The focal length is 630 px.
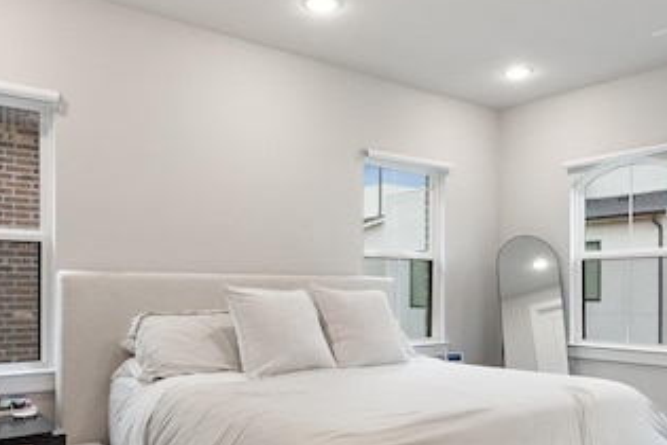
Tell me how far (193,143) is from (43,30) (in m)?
0.98

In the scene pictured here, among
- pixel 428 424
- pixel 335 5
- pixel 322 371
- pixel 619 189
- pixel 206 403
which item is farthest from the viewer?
pixel 619 189

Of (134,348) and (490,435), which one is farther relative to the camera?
(134,348)

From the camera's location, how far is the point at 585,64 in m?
4.60

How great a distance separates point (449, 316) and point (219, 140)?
7.88ft

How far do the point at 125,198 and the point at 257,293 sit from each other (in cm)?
99

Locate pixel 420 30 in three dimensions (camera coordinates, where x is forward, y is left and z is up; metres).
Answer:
(4.06, -0.55, 1.18)

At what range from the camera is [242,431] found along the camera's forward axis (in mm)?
2097

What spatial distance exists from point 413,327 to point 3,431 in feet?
10.5

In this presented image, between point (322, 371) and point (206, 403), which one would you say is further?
point (322, 371)

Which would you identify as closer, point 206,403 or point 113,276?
point 206,403

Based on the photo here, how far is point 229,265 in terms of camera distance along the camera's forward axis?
13.2ft

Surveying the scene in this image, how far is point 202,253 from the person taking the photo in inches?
154

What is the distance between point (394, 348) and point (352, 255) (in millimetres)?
1150

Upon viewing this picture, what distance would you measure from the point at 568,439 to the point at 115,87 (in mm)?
2999

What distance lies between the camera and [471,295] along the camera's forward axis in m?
5.33

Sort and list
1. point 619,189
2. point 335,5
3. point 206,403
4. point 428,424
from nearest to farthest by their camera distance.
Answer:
point 428,424
point 206,403
point 335,5
point 619,189

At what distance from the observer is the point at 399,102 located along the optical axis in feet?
16.5

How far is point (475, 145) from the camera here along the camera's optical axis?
5526mm

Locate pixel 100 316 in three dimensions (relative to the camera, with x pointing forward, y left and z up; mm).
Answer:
(3320, 1235, -511)

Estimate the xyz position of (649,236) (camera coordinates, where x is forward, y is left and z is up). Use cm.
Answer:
(466, -237, -12)

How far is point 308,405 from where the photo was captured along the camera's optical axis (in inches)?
88.3

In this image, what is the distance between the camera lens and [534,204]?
17.6 feet
